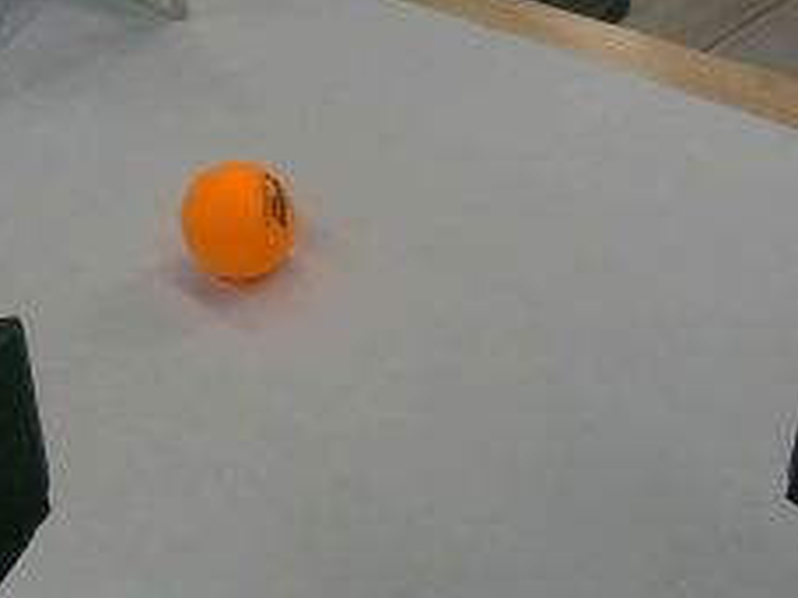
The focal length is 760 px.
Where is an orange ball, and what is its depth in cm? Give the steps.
Position in the image: (236, 201)
Opposite edges: (239, 162), (239, 278)
Size in the image = 278 - 162 = 116 px
Actual size ≈ 3.9 cm
Distance = focal length · actual size / size in the image = 760 · 3.9 / 116 = 25.6 cm
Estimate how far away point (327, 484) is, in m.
0.214
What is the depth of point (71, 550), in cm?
19.9
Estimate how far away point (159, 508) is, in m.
0.208
